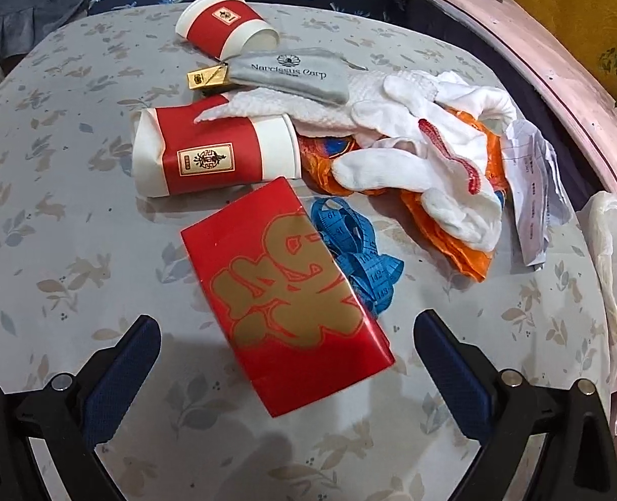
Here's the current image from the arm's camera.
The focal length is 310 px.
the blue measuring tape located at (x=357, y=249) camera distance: 0.150 m.
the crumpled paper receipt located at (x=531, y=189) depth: 0.191 m.
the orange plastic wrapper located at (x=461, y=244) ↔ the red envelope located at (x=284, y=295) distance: 0.111 m.
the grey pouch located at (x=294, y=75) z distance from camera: 0.171 m.
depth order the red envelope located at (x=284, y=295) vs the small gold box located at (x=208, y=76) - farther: The small gold box.
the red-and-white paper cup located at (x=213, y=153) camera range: 0.138 m.
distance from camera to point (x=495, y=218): 0.156 m.
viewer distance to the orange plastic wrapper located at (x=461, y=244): 0.167 m.
